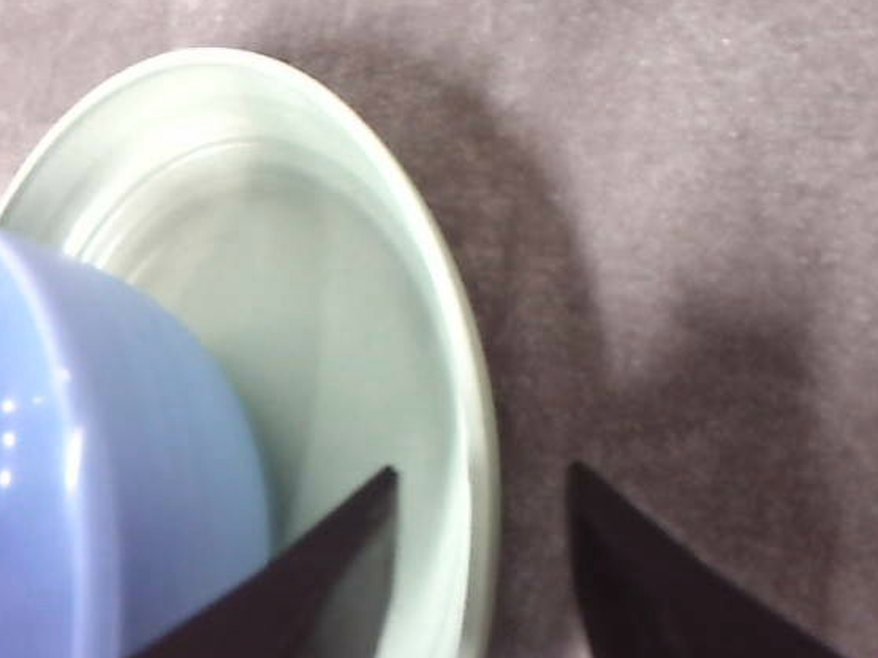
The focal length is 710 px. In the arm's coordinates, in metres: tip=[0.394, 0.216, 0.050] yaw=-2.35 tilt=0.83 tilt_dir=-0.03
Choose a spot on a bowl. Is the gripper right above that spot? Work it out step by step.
Bowl: pixel (89, 480)
Where the gripper would land: (484, 488)
Error right in the picture ≈ -0.032 m
Error up in the picture ≈ 0.002 m
Picture right, in the arm's axes = (cos(yaw), sin(yaw)) = (cos(-2.35), sin(-2.35)) = (-0.703, -0.711)
Picture up, in the arm's axes = (-sin(yaw), cos(yaw)) = (0.711, -0.703)
Move = error right × picture right + error up × picture up = -0.032 × (-0.703, -0.711) + 0.002 × (0.711, -0.703) = (0.024, 0.021) m
Target = tip + move = (0.394, 0.216) + (0.024, 0.021) = (0.418, 0.237) m
Length of the move = √(0.024² + 0.021²) = 0.032 m
Lined up (within 0.02 m)? 0.032 ≥ 0.02, so no
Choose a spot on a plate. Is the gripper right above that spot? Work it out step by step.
Plate: pixel (326, 304)
Where the gripper would land: (484, 488)
Error right in the picture ≈ -0.046 m
Error up in the picture ≈ 0.039 m
Picture right, in the arm's axes = (cos(yaw), sin(yaw)) = (cos(-2.35), sin(-2.35)) = (-0.703, -0.711)
Picture up, in the arm's axes = (-sin(yaw), cos(yaw)) = (0.711, -0.703)
Move = error right × picture right + error up × picture up = -0.046 × (-0.703, -0.711) + 0.039 × (0.711, -0.703) = (0.060, 0.005) m
Target = tip + move = (0.394, 0.216) + (0.060, 0.005) = (0.454, 0.221) m
Length of the move = √(0.060² + 0.005²) = 0.060 m
Lined up (within 0.02 m)? 0.060 ≥ 0.02, so no
